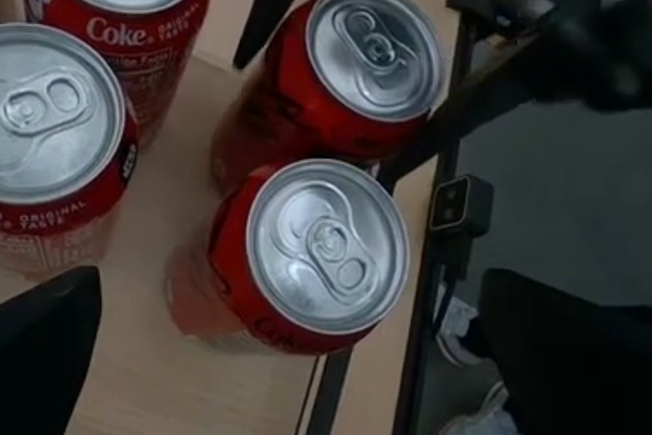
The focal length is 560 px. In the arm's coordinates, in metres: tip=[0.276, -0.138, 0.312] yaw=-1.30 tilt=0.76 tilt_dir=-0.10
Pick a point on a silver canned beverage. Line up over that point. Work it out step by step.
Silver canned beverage: at (25, 147)
Where the gripper would land: (151, 356)
Error right in the image ≈ -0.058 m
Error up in the image ≈ 0.046 m
Image right, in the arm's axes = (cos(yaw), sin(yaw)) = (cos(-1.30), sin(-1.30)) = (0.267, -0.964)
Image up, in the arm's axes = (-sin(yaw), cos(yaw)) = (0.964, 0.267)
Move = error right × image right + error up × image up = -0.058 × (0.267, -0.964) + 0.046 × (0.964, 0.267) = (0.029, 0.068) m
New position = tip + move = (0.276, -0.138) + (0.029, 0.068) = (0.305, -0.070) m
Length of the move = √(0.029² + 0.068²) = 0.074 m
Lined up before moving (within 0.02 m)? 0.074 ≥ 0.02, so no
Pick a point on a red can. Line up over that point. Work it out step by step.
Red can: at (342, 90)
Where the gripper would land: (151, 356)
Error right in the image ≈ 0.038 m
Error up in the image ≈ 0.079 m
Image right, in the arm's axes = (cos(yaw), sin(yaw)) = (cos(-1.30), sin(-1.30)) = (0.267, -0.964)
Image up, in the arm's axes = (-sin(yaw), cos(yaw)) = (0.964, 0.267)
Move = error right × image right + error up × image up = 0.038 × (0.267, -0.964) + 0.079 × (0.964, 0.267) = (0.086, -0.016) m
New position = tip + move = (0.276, -0.138) + (0.086, -0.016) = (0.362, -0.154) m
Length of the move = √(0.086² + (-0.016)²) = 0.087 m
Lined up before moving (within 0.02 m)? 0.087 ≥ 0.02, so no
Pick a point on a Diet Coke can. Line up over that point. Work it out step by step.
Diet Coke can: at (285, 278)
Where the gripper would land: (151, 356)
Error right in the image ≈ 0.017 m
Error up in the image ≈ 0.014 m
Image right, in the arm's axes = (cos(yaw), sin(yaw)) = (cos(-1.30), sin(-1.30)) = (0.267, -0.964)
Image up, in the arm's axes = (-sin(yaw), cos(yaw)) = (0.964, 0.267)
Move = error right × image right + error up × image up = 0.017 × (0.267, -0.964) + 0.014 × (0.964, 0.267) = (0.018, -0.013) m
New position = tip + move = (0.276, -0.138) + (0.018, -0.013) = (0.294, -0.151) m
Length of the move = √(0.018² + (-0.013)²) = 0.022 m
Lined up before moving (within 0.02 m)? 0.022 ≥ 0.02, so no
